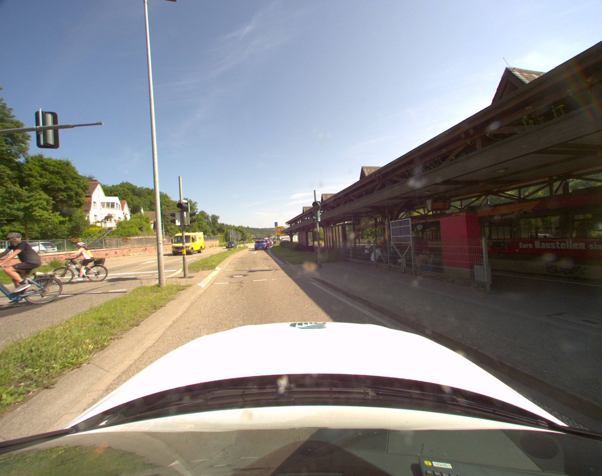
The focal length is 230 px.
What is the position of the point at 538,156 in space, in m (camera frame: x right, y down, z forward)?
(5.10, -1.74, 4.92)

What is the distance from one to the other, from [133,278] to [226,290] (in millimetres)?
6612

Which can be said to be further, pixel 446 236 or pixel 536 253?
pixel 536 253

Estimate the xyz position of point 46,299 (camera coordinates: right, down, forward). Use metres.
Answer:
(-7.20, 1.73, 6.27)

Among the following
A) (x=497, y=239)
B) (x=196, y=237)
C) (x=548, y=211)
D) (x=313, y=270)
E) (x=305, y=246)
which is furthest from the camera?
(x=196, y=237)

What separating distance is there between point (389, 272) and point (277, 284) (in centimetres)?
434

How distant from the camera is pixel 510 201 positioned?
1443 centimetres

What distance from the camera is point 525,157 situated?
16.3 ft

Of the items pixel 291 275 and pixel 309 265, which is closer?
pixel 291 275

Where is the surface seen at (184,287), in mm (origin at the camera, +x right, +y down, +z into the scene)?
(-3684, 1535, 6855)

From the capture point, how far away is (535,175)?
690cm

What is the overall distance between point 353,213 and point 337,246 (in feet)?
7.76

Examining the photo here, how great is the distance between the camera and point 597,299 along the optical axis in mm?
4622

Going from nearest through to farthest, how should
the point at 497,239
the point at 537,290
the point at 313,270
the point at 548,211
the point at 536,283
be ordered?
the point at 537,290, the point at 536,283, the point at 313,270, the point at 548,211, the point at 497,239

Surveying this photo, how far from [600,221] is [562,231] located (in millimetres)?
2423

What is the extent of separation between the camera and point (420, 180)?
7.08 m

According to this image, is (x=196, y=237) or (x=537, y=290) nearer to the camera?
(x=537, y=290)

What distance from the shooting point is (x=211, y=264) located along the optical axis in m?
12.6

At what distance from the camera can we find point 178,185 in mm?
9629

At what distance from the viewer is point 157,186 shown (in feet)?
23.3

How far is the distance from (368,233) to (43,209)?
48.3 meters

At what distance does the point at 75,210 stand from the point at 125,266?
2511 cm

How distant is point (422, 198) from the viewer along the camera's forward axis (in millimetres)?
9617
